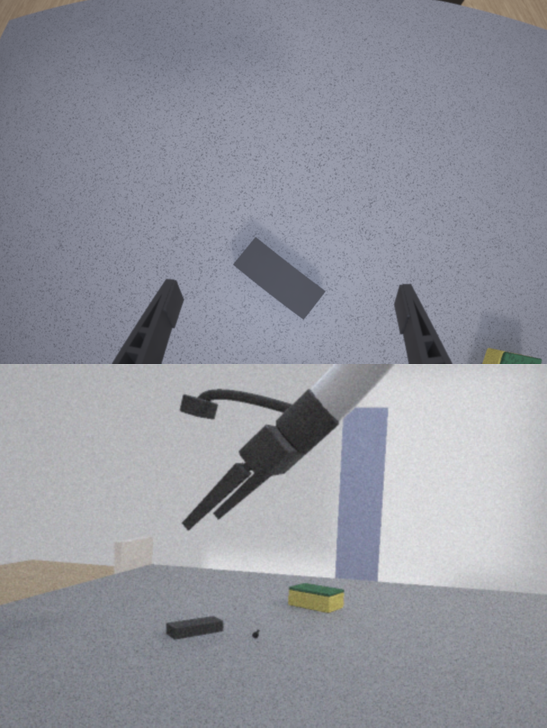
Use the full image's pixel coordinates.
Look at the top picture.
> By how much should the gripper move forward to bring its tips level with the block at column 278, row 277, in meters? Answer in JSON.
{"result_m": 0.102}
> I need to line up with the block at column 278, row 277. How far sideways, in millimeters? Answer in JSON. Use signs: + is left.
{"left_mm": 17}
